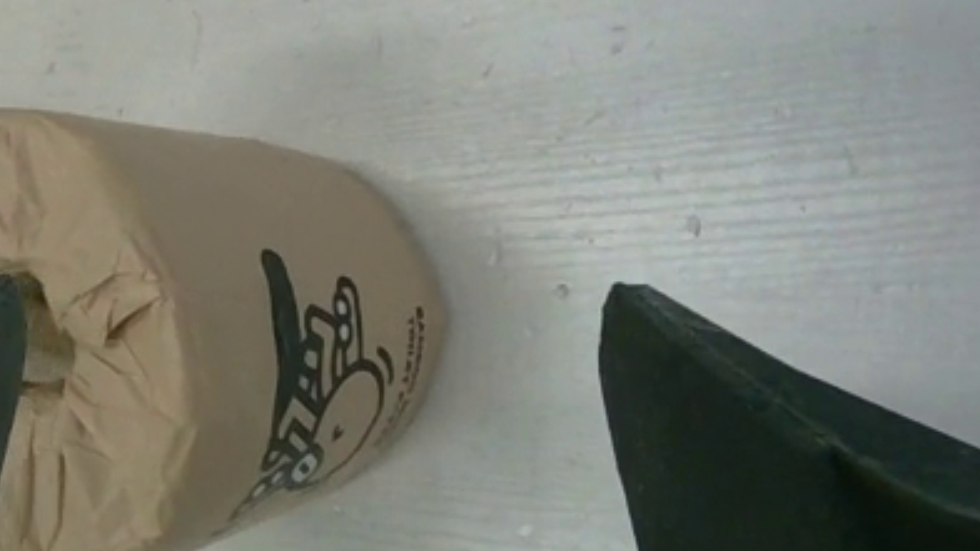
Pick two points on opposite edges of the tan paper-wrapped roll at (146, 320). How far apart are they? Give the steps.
Physical size ≈ 9.6 cm
Edges: (43, 113), (247, 521)
Size in the image = √((247 − 43)² + (521 − 113)²) = 456 px
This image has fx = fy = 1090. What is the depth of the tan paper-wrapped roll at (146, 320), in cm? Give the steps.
Depth = focal length × physical size ÷ size in the image = 1090 × 9.6 ÷ 456 = 22.9 cm
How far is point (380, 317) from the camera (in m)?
0.264
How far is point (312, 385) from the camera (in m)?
0.237
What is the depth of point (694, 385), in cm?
11.2
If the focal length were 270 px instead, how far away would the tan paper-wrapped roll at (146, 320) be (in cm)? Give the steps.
Depth = focal length × physical size ÷ size in the image = 270 × 9.6 ÷ 456 = 5.7 cm
